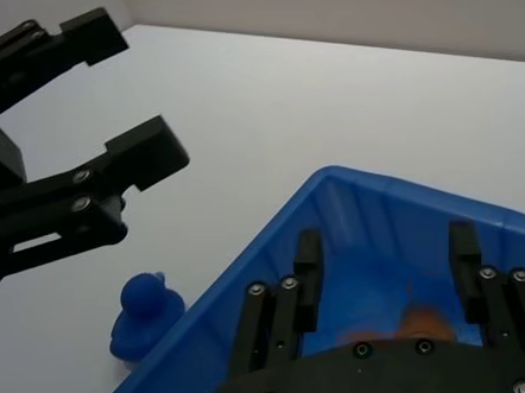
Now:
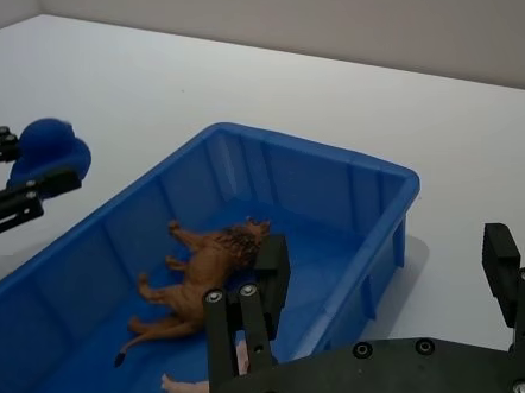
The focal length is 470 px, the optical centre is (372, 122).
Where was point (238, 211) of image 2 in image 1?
[356, 269]
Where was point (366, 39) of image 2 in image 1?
[482, 29]
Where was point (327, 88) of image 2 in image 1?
[441, 93]
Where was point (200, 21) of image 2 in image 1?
[290, 21]
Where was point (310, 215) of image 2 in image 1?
[445, 277]
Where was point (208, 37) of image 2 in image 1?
[300, 37]
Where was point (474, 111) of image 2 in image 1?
out of view
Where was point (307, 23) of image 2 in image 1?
[409, 14]
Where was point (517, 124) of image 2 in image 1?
out of view
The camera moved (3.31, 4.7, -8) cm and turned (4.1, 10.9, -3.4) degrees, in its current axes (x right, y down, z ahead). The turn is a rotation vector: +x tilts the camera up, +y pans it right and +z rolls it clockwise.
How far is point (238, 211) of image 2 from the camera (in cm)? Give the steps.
Same point in image 1: (356, 269)
Lens distortion: small
Corrected for the turn = (356, 269) rotated by (-4.1, -10.9, 3.4) degrees = (253, 307)
Disparity in y = 307 - 211 = 96 px
Pixels from centre = 307 - 122 = 185 px
Depth = (focal length * move down - pixels from centre * move ahead) / disparity = (470 * 4.7 - 185 * (-8)) / 96 = (2209 - (-1480)) / 96 = 3689 / 96 = 38.4 cm
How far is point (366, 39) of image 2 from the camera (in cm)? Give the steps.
Same point in image 1: (482, 29)
Lens distortion: small
Corrected for the turn = (482, 29) rotated by (-4.1, -10.9, 3.4) degrees = (394, 69)
Disparity in y = 69 - 39 = 30 px
Pixels from centre = 69 - 122 = -53 px
Depth = (focal length * move down - pixels from centre * move ahead) / disparity = (470 * 4.7 - (-53) * (-8)) / 30 = (2209 - 424) / 30 = 1785 / 30 = 59.5 cm
